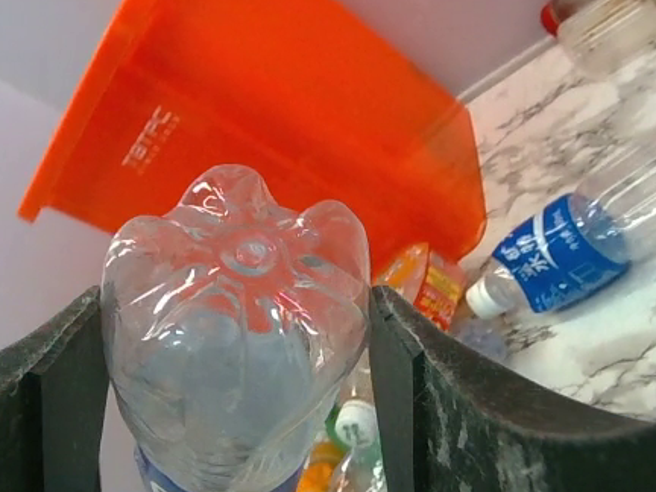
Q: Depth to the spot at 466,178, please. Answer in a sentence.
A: From where the picture was taken, the spot at 466,178 is about 606 mm away.
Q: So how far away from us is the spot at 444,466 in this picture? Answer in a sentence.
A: Along the camera's viewing axis, the spot at 444,466 is 91 mm out.
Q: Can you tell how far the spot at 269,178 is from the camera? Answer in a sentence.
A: The camera sees the spot at 269,178 at a depth of 515 mm.
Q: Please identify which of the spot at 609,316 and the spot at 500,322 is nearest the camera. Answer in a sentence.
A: Of the two, the spot at 609,316 and the spot at 500,322, the one nearest the camera is the spot at 609,316.
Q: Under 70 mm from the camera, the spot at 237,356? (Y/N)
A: N
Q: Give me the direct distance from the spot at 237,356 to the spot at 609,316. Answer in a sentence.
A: The straight-line distance between the spot at 237,356 and the spot at 609,316 is 369 mm.
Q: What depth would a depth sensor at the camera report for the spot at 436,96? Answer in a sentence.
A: The camera sees the spot at 436,96 at a depth of 670 mm.
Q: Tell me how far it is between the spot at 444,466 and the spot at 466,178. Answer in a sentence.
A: distance from the spot at 444,466 to the spot at 466,178 is roughly 538 mm
